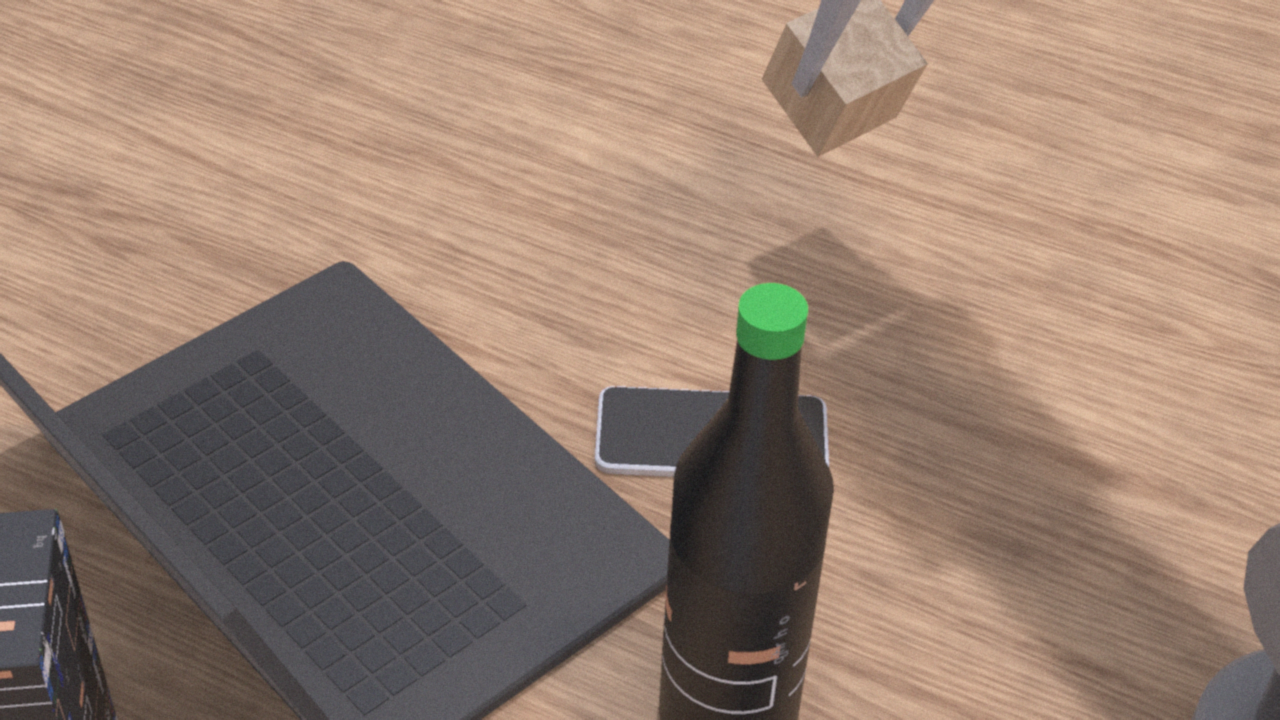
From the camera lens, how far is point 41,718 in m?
0.849

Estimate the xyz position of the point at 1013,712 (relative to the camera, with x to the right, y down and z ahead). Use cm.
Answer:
(20.3, 19.2, 104.2)

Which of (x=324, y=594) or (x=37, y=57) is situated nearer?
(x=324, y=594)

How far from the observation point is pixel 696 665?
0.958 m

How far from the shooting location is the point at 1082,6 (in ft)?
4.966

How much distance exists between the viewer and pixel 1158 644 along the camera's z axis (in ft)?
3.536

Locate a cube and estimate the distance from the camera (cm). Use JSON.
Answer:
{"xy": [847, 77], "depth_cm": 113.5}

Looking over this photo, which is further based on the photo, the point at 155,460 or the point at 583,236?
the point at 583,236

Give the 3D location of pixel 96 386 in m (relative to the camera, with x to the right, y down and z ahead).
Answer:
(-0.338, 0.016, 1.192)

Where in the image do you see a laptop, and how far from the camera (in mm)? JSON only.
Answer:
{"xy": [358, 506], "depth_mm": 1113}

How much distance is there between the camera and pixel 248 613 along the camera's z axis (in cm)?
105.8

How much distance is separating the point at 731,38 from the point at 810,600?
646 mm

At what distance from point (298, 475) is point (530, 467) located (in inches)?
5.37

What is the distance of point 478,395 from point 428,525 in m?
0.107

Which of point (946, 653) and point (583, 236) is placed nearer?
point (946, 653)

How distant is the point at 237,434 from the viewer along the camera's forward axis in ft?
3.773

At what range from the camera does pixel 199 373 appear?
118.6 centimetres

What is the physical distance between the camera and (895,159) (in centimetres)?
137.2

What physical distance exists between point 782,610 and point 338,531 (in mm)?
302
